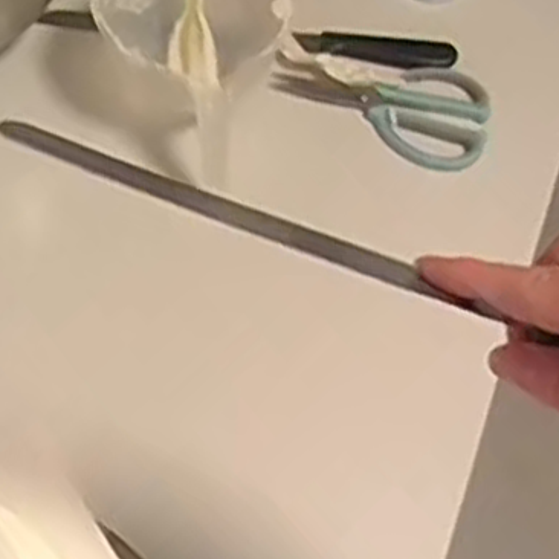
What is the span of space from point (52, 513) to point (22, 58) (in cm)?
47.1

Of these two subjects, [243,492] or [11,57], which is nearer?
[243,492]

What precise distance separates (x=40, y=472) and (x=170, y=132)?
37.1 cm

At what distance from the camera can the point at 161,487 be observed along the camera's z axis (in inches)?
28.20

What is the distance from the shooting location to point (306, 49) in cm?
91.0

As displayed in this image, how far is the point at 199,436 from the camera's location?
71.6 centimetres

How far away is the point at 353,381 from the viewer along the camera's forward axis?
2.312ft

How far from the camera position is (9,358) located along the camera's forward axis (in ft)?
2.343

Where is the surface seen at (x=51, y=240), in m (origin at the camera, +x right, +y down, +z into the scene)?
(-0.153, -0.026, 0.708)

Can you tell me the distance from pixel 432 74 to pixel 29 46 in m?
0.349

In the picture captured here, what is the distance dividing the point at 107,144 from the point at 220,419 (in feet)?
0.889

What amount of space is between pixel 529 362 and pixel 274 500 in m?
0.368

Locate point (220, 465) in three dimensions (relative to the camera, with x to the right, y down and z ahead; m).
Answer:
(-0.039, 0.122, 0.716)

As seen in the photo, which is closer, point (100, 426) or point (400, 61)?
point (100, 426)

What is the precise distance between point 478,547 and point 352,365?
2.937ft

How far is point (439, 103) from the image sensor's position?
2.992ft

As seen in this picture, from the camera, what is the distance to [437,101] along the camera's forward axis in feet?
2.995

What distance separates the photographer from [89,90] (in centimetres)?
88.6

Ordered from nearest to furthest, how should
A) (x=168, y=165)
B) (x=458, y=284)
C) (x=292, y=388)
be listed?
(x=458, y=284)
(x=292, y=388)
(x=168, y=165)

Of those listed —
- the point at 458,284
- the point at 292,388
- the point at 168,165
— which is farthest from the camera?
the point at 168,165

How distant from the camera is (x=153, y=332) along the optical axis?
2.328ft

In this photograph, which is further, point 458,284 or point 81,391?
point 81,391

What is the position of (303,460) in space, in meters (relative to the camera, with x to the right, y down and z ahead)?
(0.015, 0.117, 0.714)
